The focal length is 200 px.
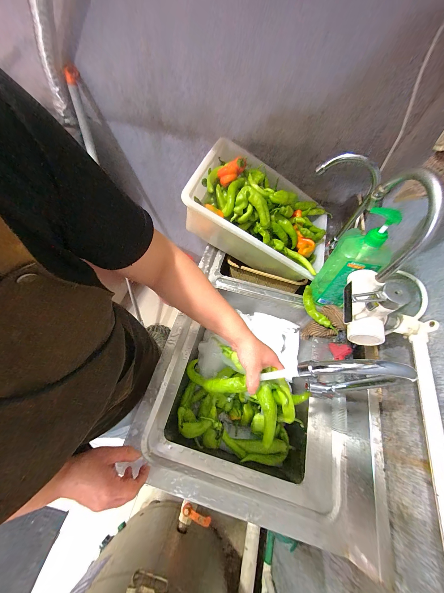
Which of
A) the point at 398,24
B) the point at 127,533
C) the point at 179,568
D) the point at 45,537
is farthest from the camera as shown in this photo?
the point at 45,537

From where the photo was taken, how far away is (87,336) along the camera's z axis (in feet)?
0.844

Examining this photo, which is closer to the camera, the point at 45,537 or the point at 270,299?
the point at 270,299

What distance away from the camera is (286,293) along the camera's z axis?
619 millimetres

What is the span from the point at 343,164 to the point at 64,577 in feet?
6.566

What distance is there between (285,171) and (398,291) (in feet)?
2.162

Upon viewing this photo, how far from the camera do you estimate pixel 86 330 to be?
0.821ft

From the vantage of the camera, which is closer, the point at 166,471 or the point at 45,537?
the point at 166,471

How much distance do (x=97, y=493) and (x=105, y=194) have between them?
0.410 metres

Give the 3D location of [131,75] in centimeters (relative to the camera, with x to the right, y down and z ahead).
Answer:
(-33.3, -80.7, 74.6)

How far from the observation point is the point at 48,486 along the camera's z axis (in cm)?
28.8

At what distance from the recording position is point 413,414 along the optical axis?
0.372m

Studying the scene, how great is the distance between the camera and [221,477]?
16.09 inches

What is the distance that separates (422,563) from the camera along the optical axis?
298 millimetres

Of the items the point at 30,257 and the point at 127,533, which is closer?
the point at 30,257

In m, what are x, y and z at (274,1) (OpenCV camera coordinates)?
(0.096, -0.537, 0.372)

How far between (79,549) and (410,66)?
2.078 m

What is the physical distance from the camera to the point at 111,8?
2.207 ft

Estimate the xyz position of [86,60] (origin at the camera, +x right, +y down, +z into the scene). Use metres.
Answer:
(-0.502, -0.874, 0.755)

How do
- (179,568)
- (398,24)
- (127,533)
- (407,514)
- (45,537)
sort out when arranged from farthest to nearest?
1. (45,537)
2. (127,533)
3. (179,568)
4. (398,24)
5. (407,514)

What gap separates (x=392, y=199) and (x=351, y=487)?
56.2 cm

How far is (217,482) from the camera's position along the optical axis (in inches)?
15.91

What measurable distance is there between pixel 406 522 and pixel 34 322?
1.980ft
